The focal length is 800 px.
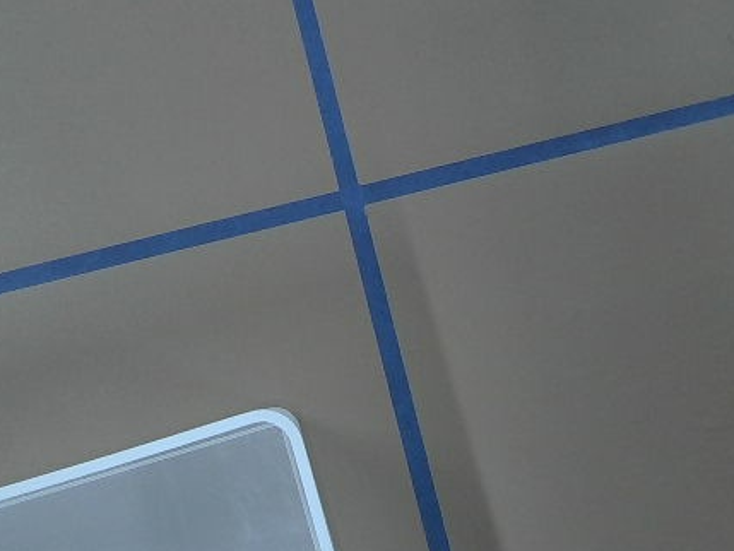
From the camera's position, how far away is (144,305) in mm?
381

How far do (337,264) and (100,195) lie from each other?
12.0 cm

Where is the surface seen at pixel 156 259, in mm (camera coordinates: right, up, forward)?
(-102, 8, 383)

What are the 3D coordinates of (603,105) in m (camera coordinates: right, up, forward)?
(0.116, 0.084, 0.395)

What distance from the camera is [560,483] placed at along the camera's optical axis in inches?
15.13

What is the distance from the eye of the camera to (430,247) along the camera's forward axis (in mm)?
388

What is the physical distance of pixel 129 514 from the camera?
37.5 centimetres

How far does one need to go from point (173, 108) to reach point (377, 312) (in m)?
0.141

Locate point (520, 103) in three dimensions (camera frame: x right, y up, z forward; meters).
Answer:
(0.076, 0.085, 0.393)

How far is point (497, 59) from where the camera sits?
0.394 meters

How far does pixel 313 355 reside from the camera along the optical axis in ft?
1.257

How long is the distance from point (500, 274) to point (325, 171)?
0.323 feet

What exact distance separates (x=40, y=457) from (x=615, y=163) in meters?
0.311

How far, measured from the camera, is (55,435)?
0.376 metres

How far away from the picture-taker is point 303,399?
1.252 feet

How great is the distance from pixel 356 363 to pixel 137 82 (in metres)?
0.174

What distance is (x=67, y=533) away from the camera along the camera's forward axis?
37.3cm

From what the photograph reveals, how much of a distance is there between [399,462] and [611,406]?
0.346ft
